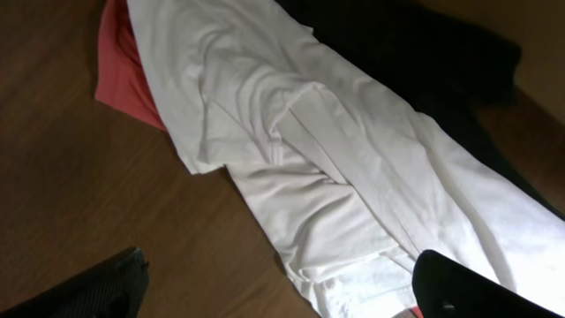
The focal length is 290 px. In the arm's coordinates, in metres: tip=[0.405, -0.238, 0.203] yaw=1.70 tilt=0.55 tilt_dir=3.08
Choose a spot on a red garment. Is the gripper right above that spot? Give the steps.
Red garment: pixel (119, 61)
Going straight down, the gripper lands at: (257, 213)
Gap right in the picture ≈ -0.140 m
Gap up in the picture ≈ 0.149 m
Picture right, in the arm's axes = (cos(yaw), sin(yaw)) = (cos(1.70), sin(1.70)) = (-0.129, 0.992)
Picture up, in the arm's axes = (-sin(yaw), cos(yaw)) = (-0.992, -0.129)
Move = gap right × picture right + gap up × picture up = -0.140 × (-0.129, 0.992) + 0.149 × (-0.992, -0.129) = (-0.130, -0.158) m
New position = tip + move = (0.405, -0.238) + (-0.130, -0.158) = (0.275, -0.396) m
Length of the move = √((-0.130)² + (-0.158)²) = 0.205 m
Lined up (within 0.02 m)? 0.205 ≥ 0.02, so no
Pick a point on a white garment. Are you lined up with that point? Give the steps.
White garment: pixel (335, 159)
Going straight down, the gripper lands at: (257, 213)
Gap right in the picture ≈ 0.073 m
Gap up in the picture ≈ 0.054 m
Picture right, in the arm's axes = (cos(yaw), sin(yaw)) = (cos(1.70), sin(1.70)) = (-0.129, 0.992)
Picture up, in the arm's axes = (-sin(yaw), cos(yaw)) = (-0.992, -0.129)
Move = gap right × picture right + gap up × picture up = 0.073 × (-0.129, 0.992) + 0.054 × (-0.992, -0.129) = (-0.063, 0.065) m
New position = tip + move = (0.405, -0.238) + (-0.063, 0.065) = (0.342, -0.173) m
Length of the move = √((-0.063)² + 0.065²) = 0.091 m
Lined up (within 0.02 m)? 0.091 ≥ 0.02, so no
